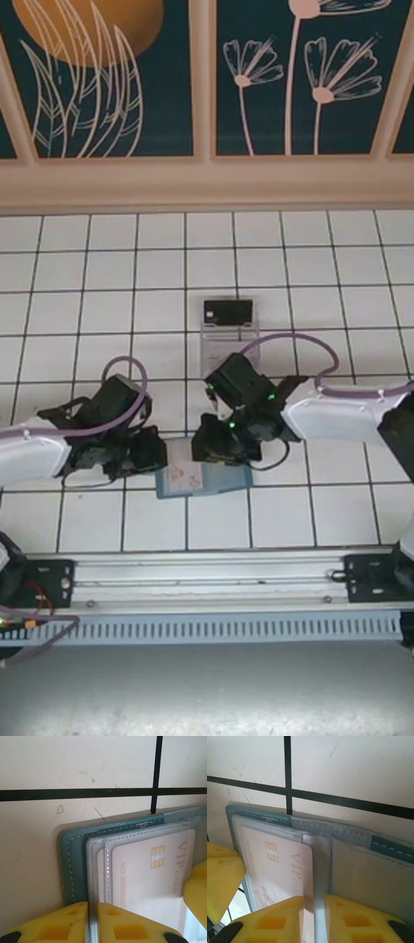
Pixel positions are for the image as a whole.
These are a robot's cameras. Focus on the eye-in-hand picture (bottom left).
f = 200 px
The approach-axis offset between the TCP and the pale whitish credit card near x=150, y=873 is 1.4 cm.
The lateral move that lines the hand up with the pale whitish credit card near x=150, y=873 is 3.0 cm to the right.
